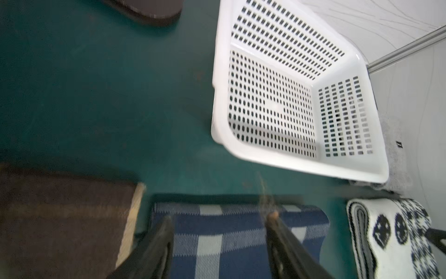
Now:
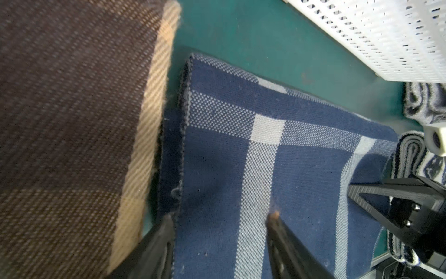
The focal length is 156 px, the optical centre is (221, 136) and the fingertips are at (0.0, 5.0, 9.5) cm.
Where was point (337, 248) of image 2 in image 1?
out of view
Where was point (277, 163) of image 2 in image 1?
[221, 267]
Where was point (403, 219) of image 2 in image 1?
out of view
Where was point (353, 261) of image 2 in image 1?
out of view
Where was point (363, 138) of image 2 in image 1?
[294, 229]
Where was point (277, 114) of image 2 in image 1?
[215, 231]
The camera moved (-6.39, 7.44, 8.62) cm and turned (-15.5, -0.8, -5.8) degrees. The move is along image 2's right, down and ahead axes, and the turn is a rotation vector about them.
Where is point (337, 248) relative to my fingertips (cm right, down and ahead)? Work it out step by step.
Same point in image 1: out of view, so can't triangulate
Estimated depth ≈ 19.3 cm
Right of the camera ≈ 14.3 cm
Down from the camera ≈ 12.9 cm
Offset = (right, down, depth) - fingertips = (14.3, 12.9, 19.3) - (0.0, 5.0, 9.5) = (14.3, 7.9, 9.8) cm
Would the fingertips close on that exact spot? no
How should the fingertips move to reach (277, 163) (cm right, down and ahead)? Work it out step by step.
Same point in image 1: (221, 267)
Lens distortion: small
Without the rotation = (221, 267) rotated by (15.5, 0.8, 5.8) degrees = (214, 207)
Disparity in x = 214 - 277 = -63 px
Pixels from centre = 214 - 221 = -7 px
Depth = (focal length * move right - pixels from centre * move ahead) / disparity = (156 * (-6.39) - (-7) * 8.62) / (-63) = (-996.84 - (-60.34)) / (-63) = -936.5 / (-63) = 14.9 cm
Right of the camera ≈ 5.3 cm
Down from the camera ≈ 2.4 cm
Offset = (right, down, depth) - fingertips = (5.3, 2.4, 14.9) - (0.0, 5.0, 9.5) = (5.3, -2.6, 5.4) cm
Would the fingertips close on that exact spot? no
